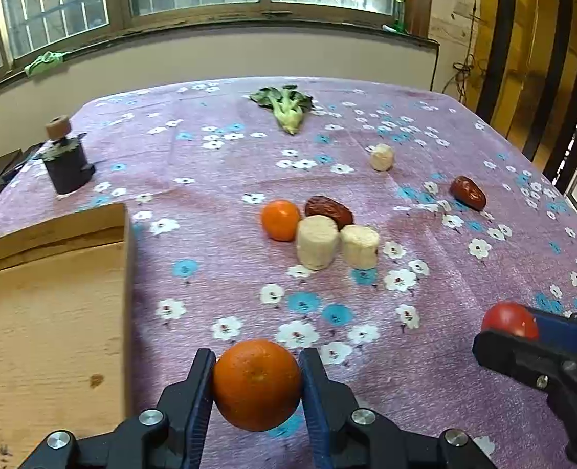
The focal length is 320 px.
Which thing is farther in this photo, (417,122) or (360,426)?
(417,122)

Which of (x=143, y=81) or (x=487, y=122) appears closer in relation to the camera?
(x=143, y=81)

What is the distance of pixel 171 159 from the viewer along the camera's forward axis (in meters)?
0.371

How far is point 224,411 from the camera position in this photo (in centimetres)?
9.6

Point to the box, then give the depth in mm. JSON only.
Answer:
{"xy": [30, 329], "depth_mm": 180}

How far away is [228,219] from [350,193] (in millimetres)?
130

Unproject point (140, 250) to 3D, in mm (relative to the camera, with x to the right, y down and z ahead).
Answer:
(-128, 11, 253)

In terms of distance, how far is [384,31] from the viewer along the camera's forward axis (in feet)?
3.721

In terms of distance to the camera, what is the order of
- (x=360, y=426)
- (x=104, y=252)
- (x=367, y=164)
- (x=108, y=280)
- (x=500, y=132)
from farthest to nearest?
(x=500, y=132), (x=367, y=164), (x=104, y=252), (x=108, y=280), (x=360, y=426)

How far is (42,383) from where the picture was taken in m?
0.151

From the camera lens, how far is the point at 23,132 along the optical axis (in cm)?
108.9

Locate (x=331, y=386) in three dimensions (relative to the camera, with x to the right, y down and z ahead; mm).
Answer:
(15, 48, 91)

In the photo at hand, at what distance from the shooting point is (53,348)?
0.566 ft

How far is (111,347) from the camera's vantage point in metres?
0.182

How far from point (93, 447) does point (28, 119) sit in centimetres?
166.8

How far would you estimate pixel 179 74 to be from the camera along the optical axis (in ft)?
3.759

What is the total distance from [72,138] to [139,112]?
20.9 cm

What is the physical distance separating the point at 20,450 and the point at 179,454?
0.567 feet
